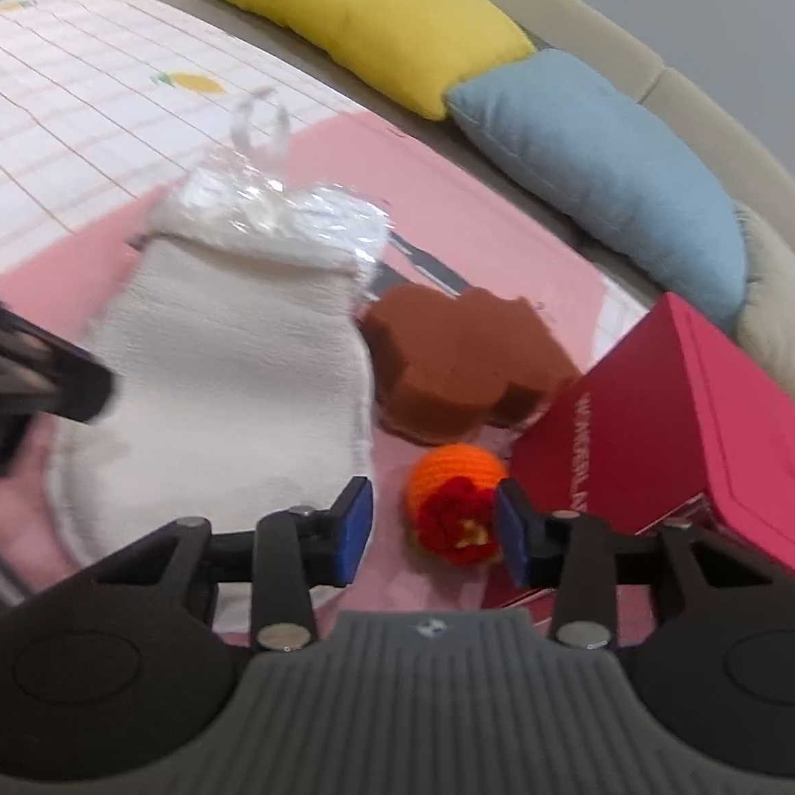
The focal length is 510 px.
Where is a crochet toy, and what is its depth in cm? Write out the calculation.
Location: (452, 482)
Opposite edges: (447, 561), (459, 444)
Size in pixels = √((459 − 447)² + (561 − 444)²) = 118 px
Actual size ≈ 4.5 cm
Depth = focal length × actual size / size in pixels = 510 × 4.5 / 118 = 19.4 cm
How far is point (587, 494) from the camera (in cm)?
17.2
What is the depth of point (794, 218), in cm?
98.6
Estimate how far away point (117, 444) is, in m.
0.15
